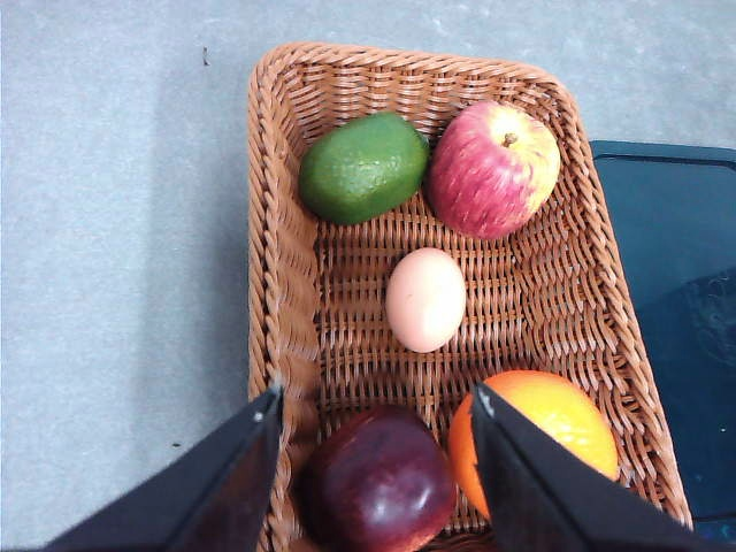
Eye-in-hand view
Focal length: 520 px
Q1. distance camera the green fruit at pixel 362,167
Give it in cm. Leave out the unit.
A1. 27.8

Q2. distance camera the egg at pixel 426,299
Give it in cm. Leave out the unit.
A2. 27.2

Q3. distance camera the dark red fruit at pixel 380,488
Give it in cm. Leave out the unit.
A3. 21.4

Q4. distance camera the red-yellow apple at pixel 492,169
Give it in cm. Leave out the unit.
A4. 27.5

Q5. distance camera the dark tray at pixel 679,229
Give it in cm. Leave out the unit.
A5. 38.3

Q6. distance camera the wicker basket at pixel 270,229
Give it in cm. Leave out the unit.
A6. 25.2

